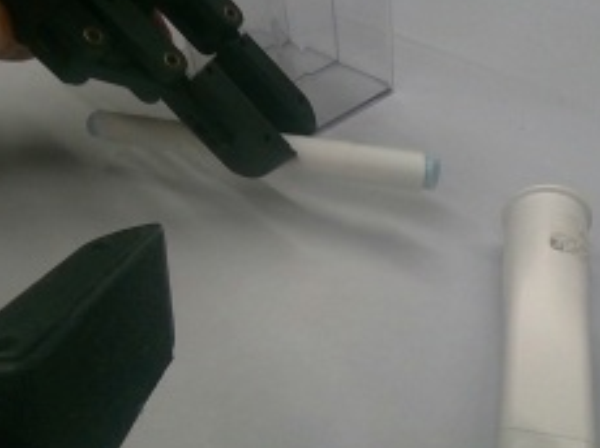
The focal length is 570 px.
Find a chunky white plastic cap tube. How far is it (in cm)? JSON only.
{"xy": [546, 441], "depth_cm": 11.6}
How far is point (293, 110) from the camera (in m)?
0.198
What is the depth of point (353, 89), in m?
0.252
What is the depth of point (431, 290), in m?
0.175
